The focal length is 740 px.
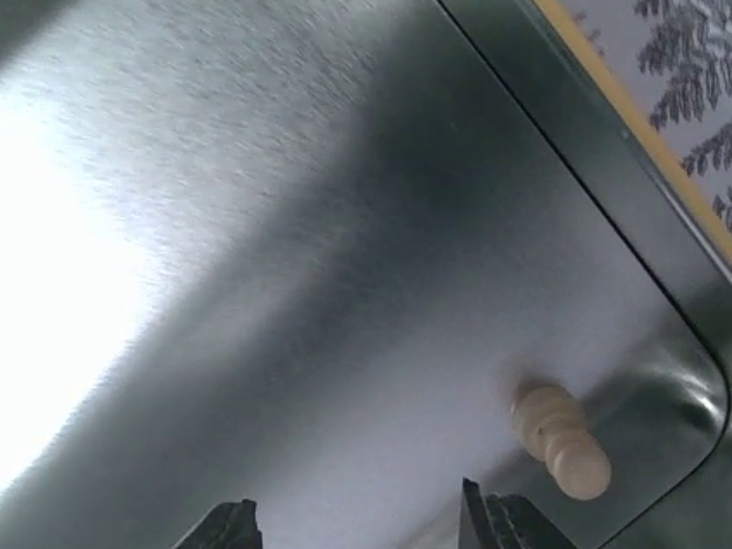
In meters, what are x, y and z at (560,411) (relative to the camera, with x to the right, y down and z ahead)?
(0.042, 0.030, 0.162)

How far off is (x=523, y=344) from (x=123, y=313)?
8.7 cm

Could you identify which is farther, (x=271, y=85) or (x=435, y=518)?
(x=435, y=518)

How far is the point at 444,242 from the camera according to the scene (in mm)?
157

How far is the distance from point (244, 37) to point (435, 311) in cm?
6.9

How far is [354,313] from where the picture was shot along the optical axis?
0.16 meters

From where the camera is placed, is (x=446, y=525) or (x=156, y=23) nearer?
(x=156, y=23)

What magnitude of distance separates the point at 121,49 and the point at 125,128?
0.01 metres

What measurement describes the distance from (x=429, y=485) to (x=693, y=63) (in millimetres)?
109

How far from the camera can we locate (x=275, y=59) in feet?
0.48

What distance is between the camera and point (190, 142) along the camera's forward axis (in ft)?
0.48

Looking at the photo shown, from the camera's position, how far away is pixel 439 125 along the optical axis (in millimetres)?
152

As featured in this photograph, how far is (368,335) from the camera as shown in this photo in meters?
0.16

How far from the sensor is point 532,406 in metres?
0.17

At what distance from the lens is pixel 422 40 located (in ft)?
0.48

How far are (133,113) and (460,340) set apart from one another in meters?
0.08

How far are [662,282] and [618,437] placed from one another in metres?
0.04

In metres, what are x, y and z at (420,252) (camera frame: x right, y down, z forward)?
(0.011, -0.005, 0.157)

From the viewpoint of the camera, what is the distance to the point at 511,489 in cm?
17.3

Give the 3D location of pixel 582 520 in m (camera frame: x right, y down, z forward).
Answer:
(0.052, 0.059, 0.177)
